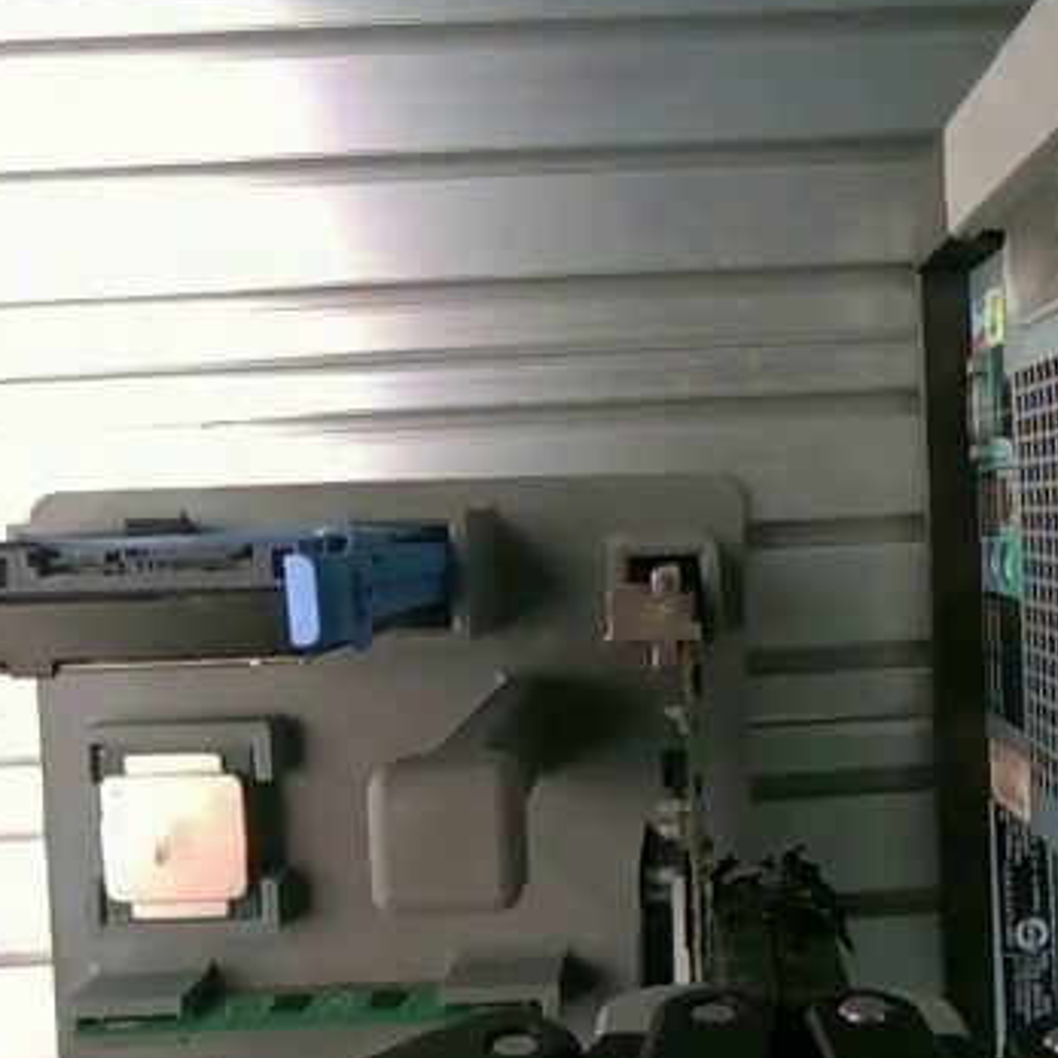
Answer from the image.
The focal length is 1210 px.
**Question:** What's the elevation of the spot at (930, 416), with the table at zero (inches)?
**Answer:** 0.6 in

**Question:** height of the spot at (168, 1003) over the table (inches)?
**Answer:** 1.3 in

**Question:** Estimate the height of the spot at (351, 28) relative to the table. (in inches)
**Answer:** 0.0 in

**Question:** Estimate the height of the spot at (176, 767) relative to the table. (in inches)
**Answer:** 0.8 in

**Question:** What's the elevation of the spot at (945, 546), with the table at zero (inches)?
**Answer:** 0.6 in

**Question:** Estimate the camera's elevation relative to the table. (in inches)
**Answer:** 14.8 in

